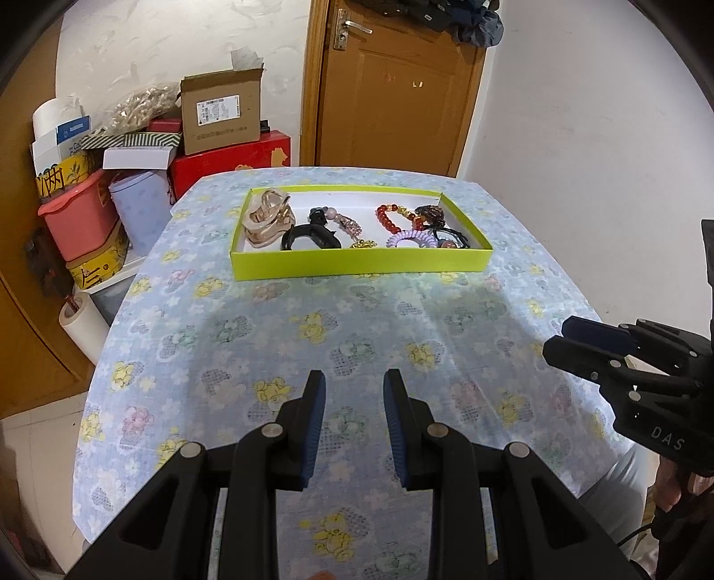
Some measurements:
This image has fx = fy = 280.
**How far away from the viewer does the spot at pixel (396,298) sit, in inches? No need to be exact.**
10 inches

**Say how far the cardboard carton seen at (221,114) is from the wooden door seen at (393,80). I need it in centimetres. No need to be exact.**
70 centimetres

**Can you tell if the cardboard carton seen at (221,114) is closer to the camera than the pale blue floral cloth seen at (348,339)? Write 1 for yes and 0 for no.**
0

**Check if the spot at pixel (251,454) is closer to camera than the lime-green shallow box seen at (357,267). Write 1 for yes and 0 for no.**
1

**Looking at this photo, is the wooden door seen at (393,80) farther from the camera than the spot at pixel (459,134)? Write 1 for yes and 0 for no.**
0

